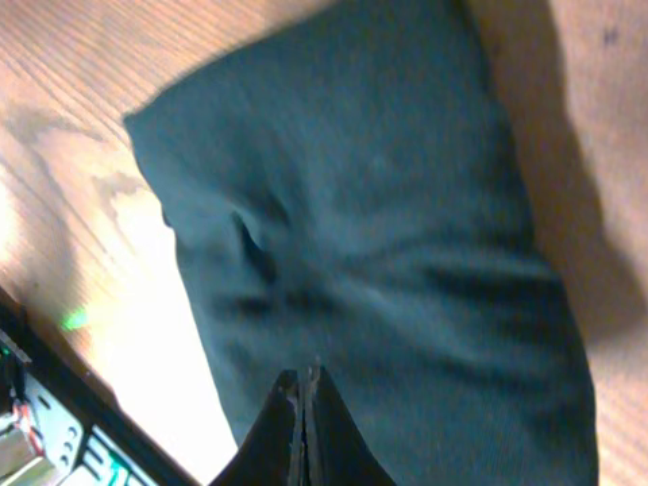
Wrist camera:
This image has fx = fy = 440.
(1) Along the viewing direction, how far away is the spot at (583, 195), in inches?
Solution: 7 in
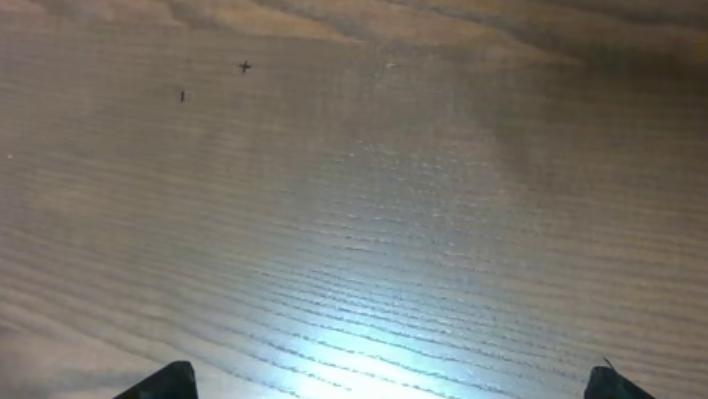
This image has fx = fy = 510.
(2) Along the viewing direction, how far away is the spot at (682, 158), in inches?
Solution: 8 in
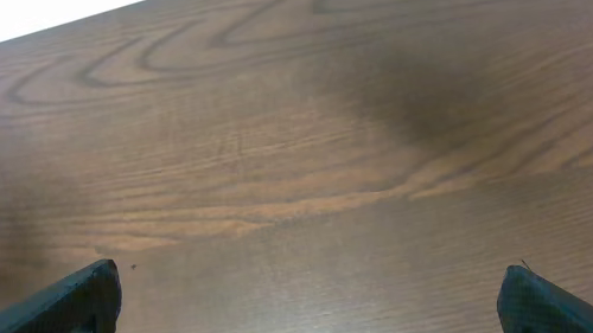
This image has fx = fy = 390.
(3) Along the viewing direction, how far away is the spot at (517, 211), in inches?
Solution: 14 in
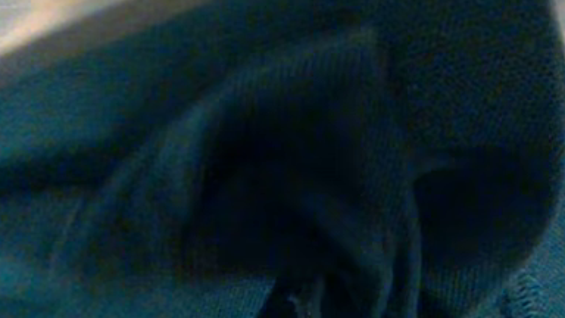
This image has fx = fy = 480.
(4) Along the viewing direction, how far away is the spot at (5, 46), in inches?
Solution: 4 in
